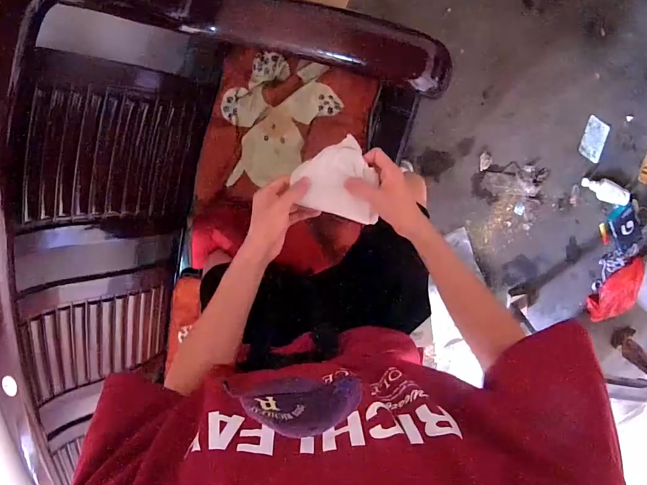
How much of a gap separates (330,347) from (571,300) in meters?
1.156

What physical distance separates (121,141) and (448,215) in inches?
39.08

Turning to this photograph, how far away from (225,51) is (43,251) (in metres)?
0.599

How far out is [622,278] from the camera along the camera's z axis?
3.697 ft

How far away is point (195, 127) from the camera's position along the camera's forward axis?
2.766 feet

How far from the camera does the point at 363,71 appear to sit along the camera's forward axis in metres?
0.757

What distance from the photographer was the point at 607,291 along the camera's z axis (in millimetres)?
1145

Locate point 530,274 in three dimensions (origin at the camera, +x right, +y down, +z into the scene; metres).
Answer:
(0.736, 0.127, 1.205)

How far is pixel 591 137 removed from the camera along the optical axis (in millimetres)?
1047

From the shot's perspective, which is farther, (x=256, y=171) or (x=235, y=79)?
(x=256, y=171)

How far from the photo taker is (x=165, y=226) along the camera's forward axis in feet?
2.889

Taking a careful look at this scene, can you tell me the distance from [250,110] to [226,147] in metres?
0.111

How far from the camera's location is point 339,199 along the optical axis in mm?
546

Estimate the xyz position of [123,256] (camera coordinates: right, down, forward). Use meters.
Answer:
(-0.459, 0.040, 0.784)

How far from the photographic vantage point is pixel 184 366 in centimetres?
41.1

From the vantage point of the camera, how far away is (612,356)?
112.7 cm

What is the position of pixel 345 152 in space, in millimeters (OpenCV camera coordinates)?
(33, -130, 540)

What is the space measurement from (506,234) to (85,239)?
1.241 m

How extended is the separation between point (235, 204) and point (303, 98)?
305mm
